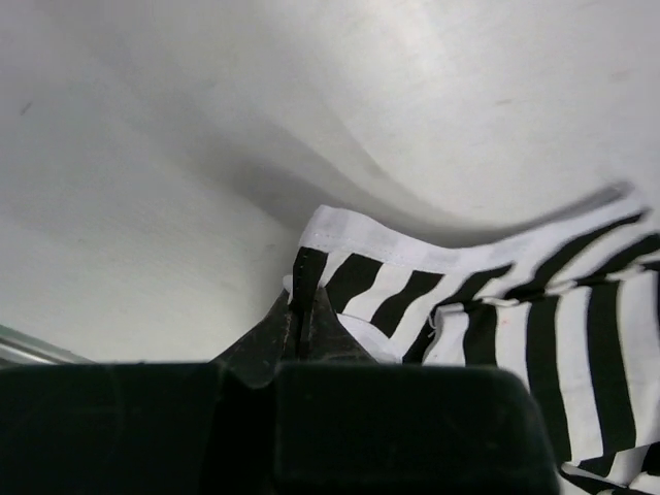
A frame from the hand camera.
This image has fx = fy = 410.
Question: Depth reading at pixel (337, 138)?
Answer: 0.139 meters.

Question: How far from the camera would you say pixel (327, 315) is?
Answer: 0.112 meters.

Question: checking depth order, pixel (580, 304) or pixel (453, 130) nearer the camera?
Answer: Pixel (453, 130).

Question: Depth reading at pixel (23, 152)?
Answer: 0.129 meters.

Question: Distance of pixel (279, 240) from the lens?
Answer: 0.166 meters.

Question: How far away from the viewer does pixel (540, 257) sit?
Answer: 0.190 meters.

